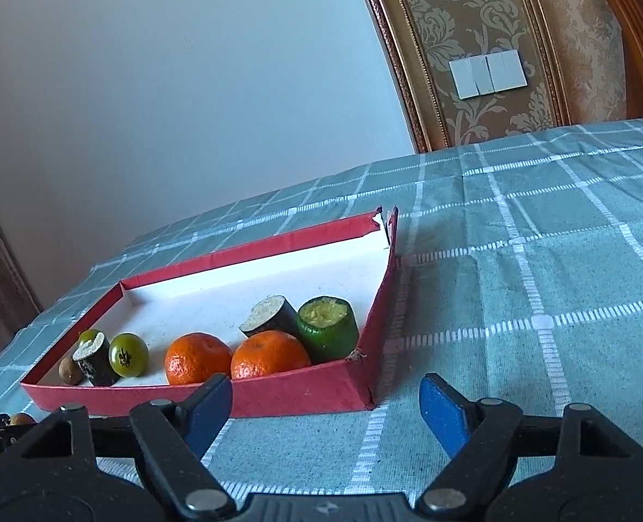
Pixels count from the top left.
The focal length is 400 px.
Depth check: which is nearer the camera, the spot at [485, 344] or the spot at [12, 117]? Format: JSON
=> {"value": "spot at [485, 344]"}
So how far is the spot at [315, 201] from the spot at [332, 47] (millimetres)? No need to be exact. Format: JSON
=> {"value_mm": 454}
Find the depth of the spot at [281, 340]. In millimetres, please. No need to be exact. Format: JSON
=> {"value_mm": 214}
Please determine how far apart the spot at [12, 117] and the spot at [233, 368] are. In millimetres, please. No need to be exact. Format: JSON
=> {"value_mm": 1176}
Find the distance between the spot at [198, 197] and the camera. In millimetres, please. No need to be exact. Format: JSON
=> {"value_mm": 966}
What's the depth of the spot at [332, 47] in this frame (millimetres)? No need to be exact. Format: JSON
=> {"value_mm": 813}
